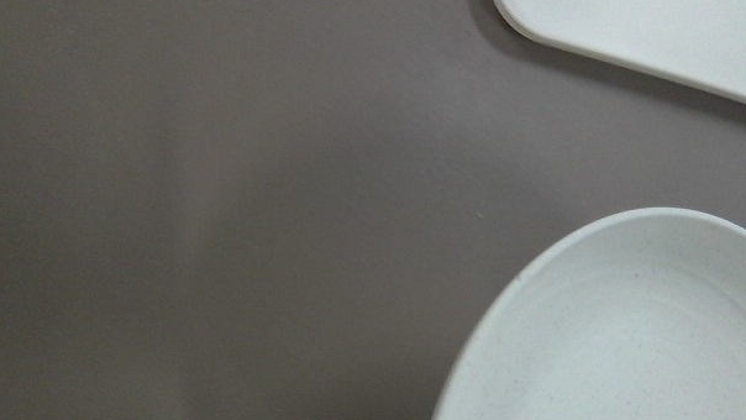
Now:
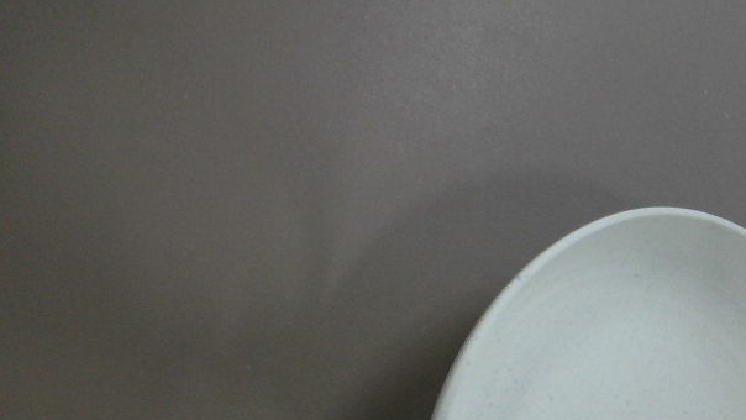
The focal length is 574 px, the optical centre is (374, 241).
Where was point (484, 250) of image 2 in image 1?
hidden
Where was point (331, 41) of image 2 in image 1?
hidden
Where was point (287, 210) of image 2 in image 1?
hidden
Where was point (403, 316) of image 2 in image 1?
out of view
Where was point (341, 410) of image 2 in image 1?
out of view
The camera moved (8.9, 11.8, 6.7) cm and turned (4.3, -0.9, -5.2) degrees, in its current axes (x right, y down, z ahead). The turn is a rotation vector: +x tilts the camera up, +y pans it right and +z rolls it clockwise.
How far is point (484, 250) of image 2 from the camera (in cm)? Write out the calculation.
Same point in image 1: hidden, so can't triangulate
Estimated depth ≈ 21.2 cm
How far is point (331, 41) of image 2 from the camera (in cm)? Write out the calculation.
Same point in image 1: hidden, so can't triangulate
Estimated depth ≈ 20.9 cm
